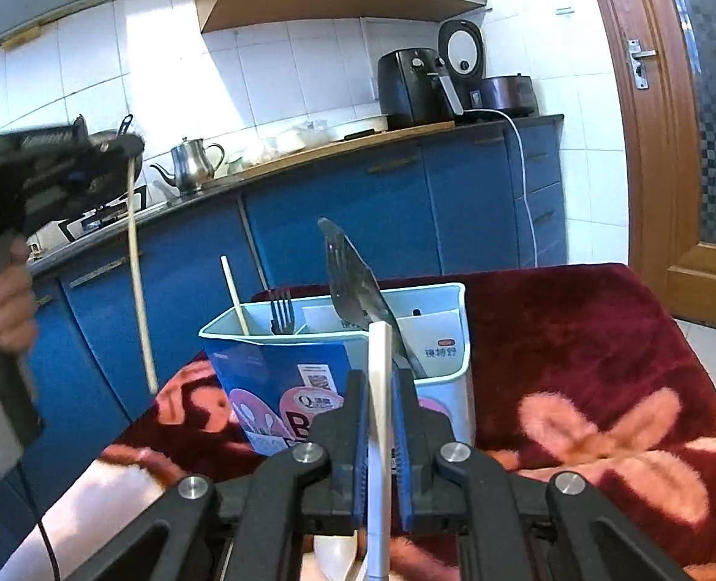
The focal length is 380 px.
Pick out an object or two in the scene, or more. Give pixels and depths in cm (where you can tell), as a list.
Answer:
- white chopstick [379,442]: 10.8 cm
- dark red floral cloth [590,381]: 26.4 cm
- white plastic spoon [336,558]: 18.5 cm
- box [339,350]: 20.7 cm
- wooden door [712,93]
- kettle [192,164]: 95.9 cm

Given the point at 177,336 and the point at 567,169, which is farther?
the point at 567,169

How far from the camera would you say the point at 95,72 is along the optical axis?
0.791 meters

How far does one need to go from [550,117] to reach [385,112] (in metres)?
0.626

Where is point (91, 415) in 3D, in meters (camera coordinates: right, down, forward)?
(-0.530, 0.248, 0.576)

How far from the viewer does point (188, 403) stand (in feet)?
1.282

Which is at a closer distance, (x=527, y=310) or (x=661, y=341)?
(x=661, y=341)

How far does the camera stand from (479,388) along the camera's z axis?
0.305 meters

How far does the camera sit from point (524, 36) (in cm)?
114.7

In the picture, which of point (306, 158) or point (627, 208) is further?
point (627, 208)

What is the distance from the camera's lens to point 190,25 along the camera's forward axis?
911 mm

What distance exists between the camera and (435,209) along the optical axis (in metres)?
0.958

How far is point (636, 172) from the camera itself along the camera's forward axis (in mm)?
1029

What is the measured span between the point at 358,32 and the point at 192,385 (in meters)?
1.414

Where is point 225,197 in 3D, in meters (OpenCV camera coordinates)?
(-0.250, -0.173, 0.657)

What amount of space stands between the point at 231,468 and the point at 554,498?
0.281 metres

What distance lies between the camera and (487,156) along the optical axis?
1033 millimetres

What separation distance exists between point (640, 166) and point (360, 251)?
1066mm
